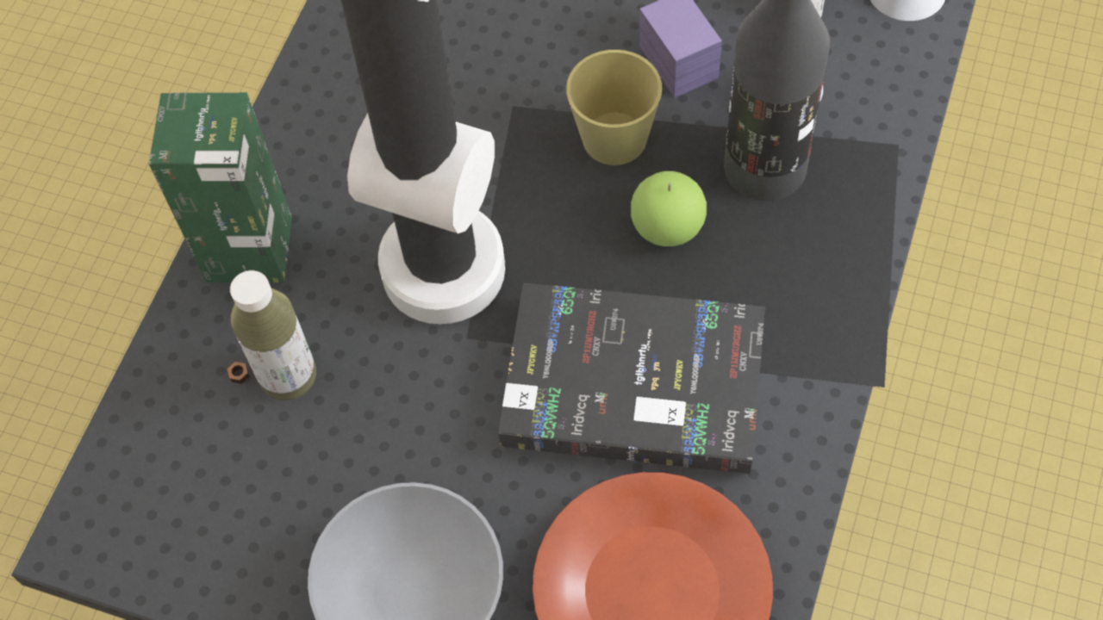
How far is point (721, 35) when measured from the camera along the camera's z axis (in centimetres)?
151.1

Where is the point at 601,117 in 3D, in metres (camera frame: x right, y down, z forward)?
(0.047, -0.181, 1.466)

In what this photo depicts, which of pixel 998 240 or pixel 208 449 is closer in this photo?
pixel 208 449

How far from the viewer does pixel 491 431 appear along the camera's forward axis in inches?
52.10

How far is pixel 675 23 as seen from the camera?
1.449 meters

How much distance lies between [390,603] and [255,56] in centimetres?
165.0

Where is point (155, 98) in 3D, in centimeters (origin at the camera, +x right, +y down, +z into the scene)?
(-67.9, -36.3, 267.3)

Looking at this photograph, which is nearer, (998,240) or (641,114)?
(641,114)

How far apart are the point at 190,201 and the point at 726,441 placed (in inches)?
19.02

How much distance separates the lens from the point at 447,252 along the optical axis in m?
1.312

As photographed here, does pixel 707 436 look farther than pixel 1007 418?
No

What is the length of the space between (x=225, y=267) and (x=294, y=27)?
292mm

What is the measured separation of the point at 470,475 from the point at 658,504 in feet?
0.523

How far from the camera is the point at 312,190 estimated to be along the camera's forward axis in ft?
4.746

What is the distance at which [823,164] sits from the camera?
1.436 meters

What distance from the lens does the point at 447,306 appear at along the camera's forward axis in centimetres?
134.5

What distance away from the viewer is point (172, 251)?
2.526 metres
